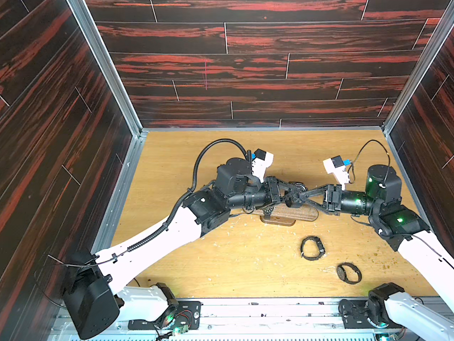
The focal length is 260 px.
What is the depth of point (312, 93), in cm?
108.5
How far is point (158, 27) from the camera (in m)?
0.878
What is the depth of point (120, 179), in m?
1.111
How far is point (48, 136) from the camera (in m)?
0.723
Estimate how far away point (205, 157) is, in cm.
70.5
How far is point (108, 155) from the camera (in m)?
1.030
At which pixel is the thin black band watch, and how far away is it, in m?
(340, 270), 0.815 m
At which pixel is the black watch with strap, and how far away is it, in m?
(321, 250), 0.838 m
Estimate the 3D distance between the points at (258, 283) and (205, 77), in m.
0.760
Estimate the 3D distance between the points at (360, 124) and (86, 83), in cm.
115.3
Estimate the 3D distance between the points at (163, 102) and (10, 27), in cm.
55.3
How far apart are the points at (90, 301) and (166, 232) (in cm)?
14.7
